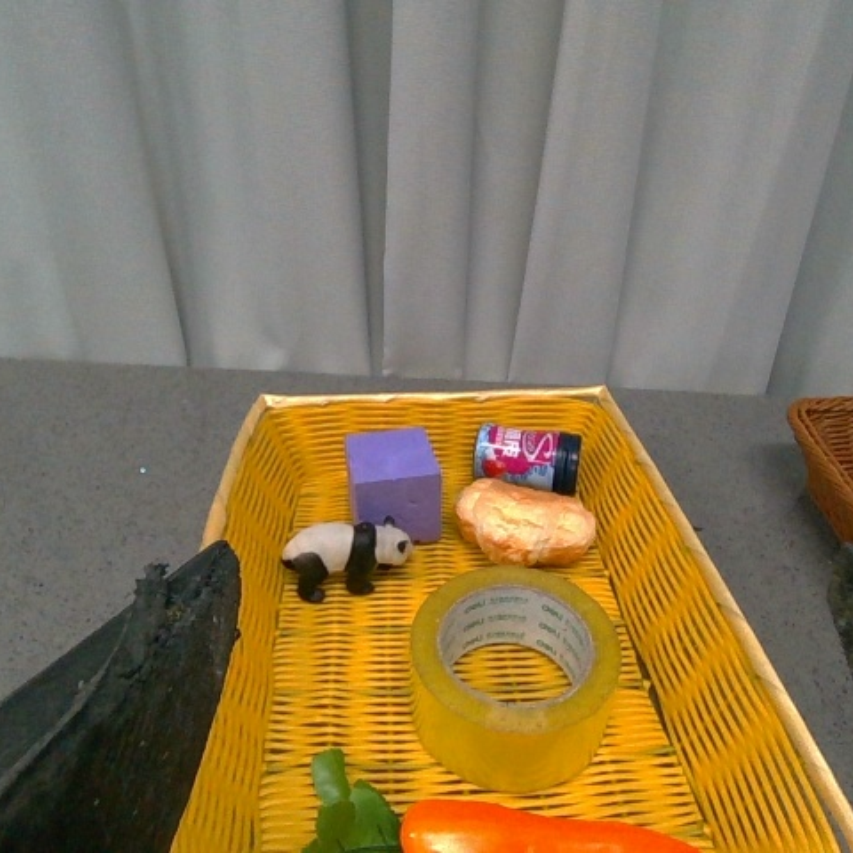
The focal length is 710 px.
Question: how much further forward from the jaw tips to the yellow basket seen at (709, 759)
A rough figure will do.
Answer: 15 centimetres.

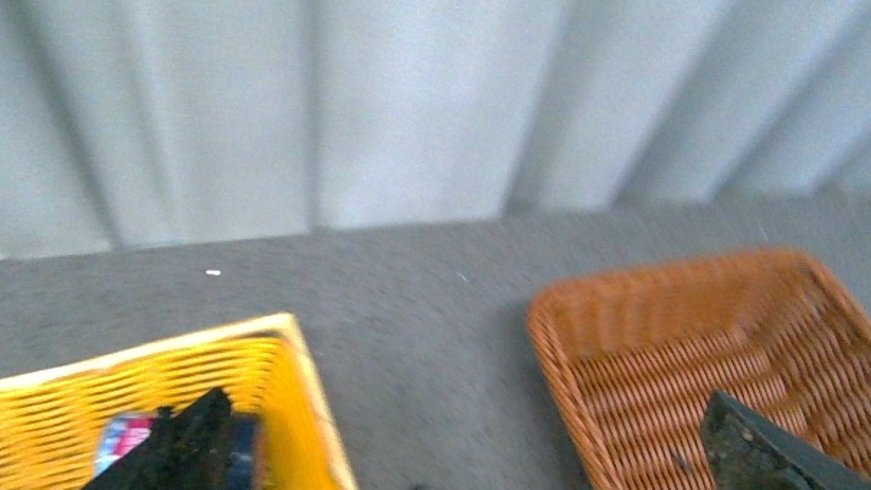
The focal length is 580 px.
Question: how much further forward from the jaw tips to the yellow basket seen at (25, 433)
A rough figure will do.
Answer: 15 centimetres.

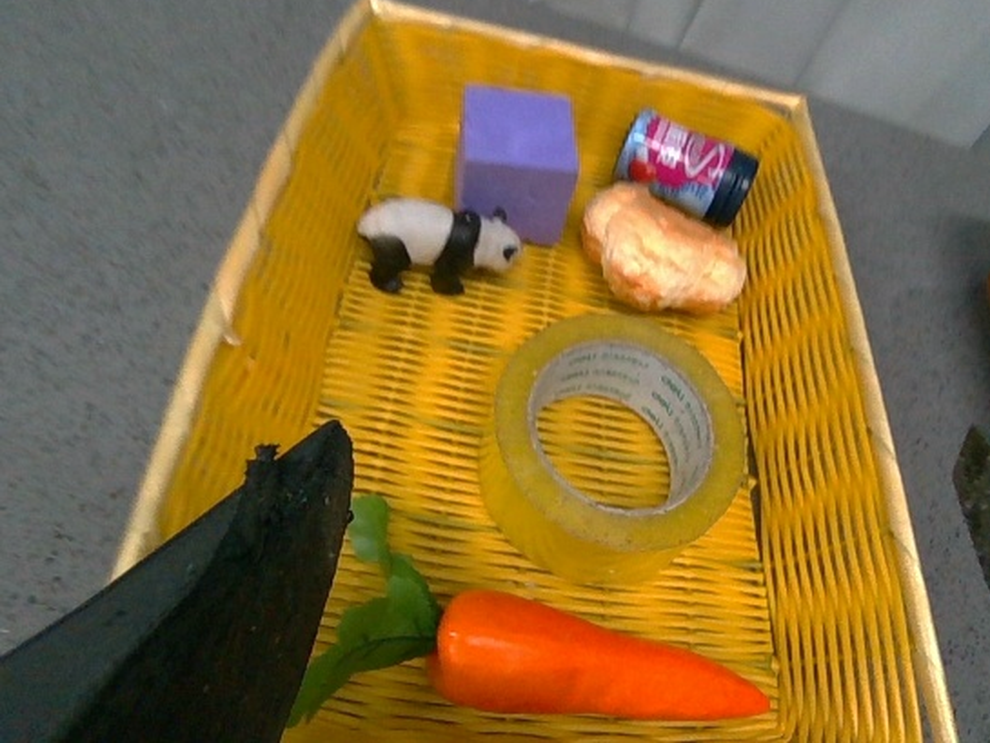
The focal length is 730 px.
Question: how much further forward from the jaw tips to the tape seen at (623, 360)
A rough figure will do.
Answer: 20 centimetres.

